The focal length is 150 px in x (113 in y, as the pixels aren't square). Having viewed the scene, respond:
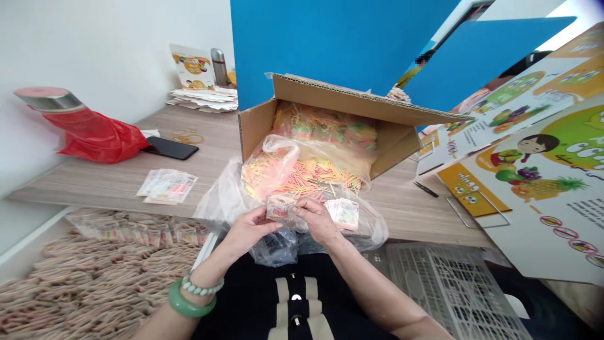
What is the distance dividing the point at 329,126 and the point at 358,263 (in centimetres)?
48.2

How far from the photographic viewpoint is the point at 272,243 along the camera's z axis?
374mm

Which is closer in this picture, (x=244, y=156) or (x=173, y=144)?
(x=244, y=156)

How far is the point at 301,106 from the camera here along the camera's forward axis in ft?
1.549

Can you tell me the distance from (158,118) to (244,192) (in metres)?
0.554

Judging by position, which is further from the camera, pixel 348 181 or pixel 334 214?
pixel 348 181

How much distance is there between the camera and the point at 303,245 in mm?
458

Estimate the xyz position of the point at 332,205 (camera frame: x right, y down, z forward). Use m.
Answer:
(0.104, 0.143, 0.442)

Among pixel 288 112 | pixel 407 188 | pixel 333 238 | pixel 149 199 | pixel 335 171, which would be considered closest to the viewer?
pixel 333 238

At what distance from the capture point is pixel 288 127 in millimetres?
461

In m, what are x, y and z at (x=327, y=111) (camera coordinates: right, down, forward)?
(0.103, -0.263, 0.504)

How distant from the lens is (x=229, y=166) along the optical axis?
404 millimetres

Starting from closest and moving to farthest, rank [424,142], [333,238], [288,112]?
[333,238] < [288,112] < [424,142]

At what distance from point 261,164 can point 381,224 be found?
0.423 metres

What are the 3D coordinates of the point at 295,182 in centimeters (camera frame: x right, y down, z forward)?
(-0.5, 5.5, 45.4)

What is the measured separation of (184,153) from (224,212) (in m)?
0.295

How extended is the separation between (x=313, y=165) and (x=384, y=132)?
31.2 centimetres

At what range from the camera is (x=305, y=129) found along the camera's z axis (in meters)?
0.479

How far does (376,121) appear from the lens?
0.558 metres

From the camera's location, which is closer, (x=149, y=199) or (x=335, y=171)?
(x=149, y=199)

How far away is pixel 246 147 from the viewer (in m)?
0.365

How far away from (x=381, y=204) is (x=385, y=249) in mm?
892

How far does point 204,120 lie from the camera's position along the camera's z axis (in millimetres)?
616
